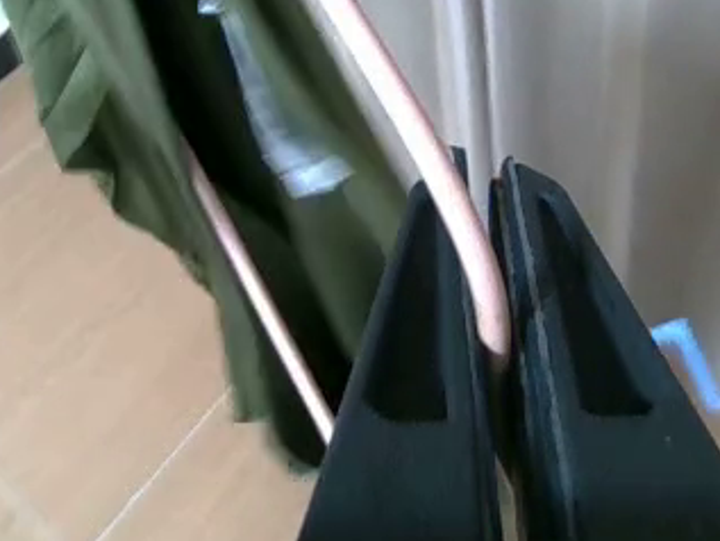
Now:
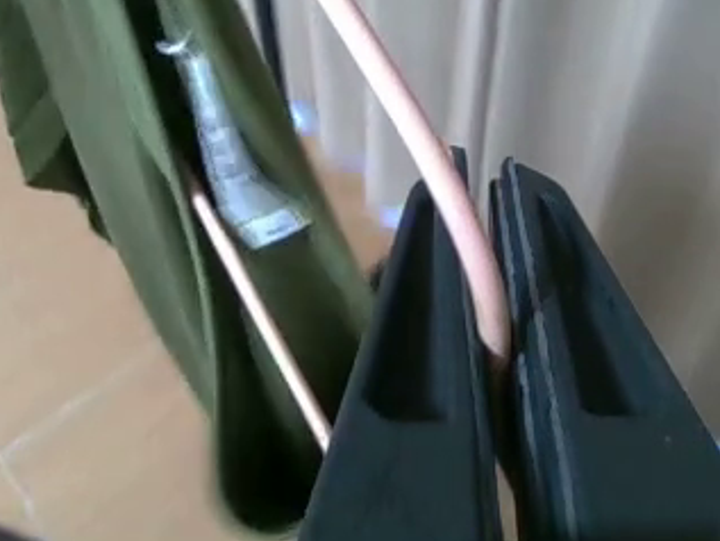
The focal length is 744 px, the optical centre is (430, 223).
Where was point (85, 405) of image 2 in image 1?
[151, 492]
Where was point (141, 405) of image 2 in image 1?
[208, 479]
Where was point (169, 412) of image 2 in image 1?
[237, 479]
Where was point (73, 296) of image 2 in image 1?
[111, 384]
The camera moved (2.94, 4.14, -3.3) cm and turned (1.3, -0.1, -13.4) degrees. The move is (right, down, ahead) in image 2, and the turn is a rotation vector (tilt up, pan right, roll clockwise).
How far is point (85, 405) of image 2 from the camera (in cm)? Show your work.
In image 1: (151, 492)
Lens distortion: small
Corrected for the turn = (151, 492) rotated by (-1.3, 0.1, 13.4) degrees = (93, 438)
Parallax in y = 438 - 405 = 33 px
Pixels from centre = 438 - 223 = 215 px
Depth = (focal length * move down - pixels from centre * move ahead) / parallax = (744 * 4.14 - 215 * (-3.3)) / 33 = (3080.16 - (-709.5)) / 33 = 3789.66 / 33 = 114.8 cm
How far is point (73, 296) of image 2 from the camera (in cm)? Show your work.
In image 1: (111, 384)
Lens distortion: small
Corrected for the turn = (111, 384) rotated by (-1.3, 0.1, 13.4) degrees = (81, 323)
Parallax in y = 323 - 296 = 27 px
Pixels from centre = 323 - 223 = 100 px
Depth = (focal length * move down - pixels from centre * move ahead) / parallax = (744 * 4.14 - 100 * (-3.3)) / 27 = (3080.16 - (-330)) / 27 = 3410.16 / 27 = 126.3 cm
